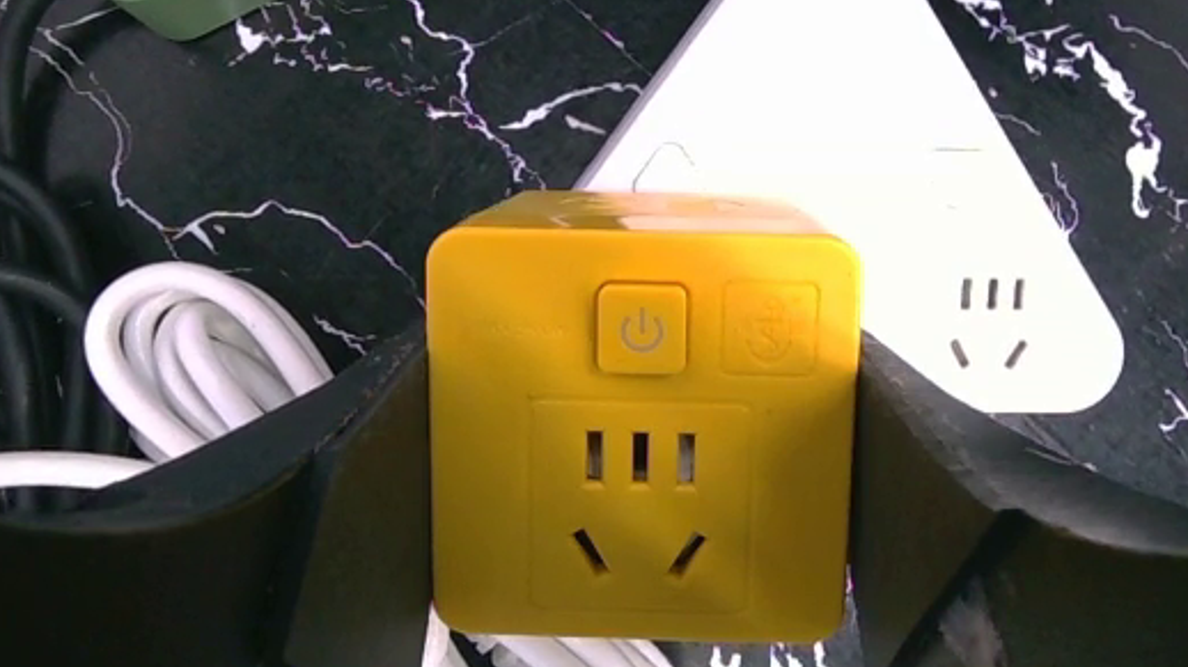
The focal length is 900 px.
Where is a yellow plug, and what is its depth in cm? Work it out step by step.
Location: (645, 351)
Edges: (432, 410), (852, 423)
Size in pixels = sqrt((852 - 432)**2 + (423 - 410)**2) = 420 px
Actual size ~ 5.7 cm
Distance from the camera = focal length * actual size / size in pixels = 900 * 5.7 / 420 = 12.2 cm
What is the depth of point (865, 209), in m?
0.200
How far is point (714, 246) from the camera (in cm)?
11.9
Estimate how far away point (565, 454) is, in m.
0.121
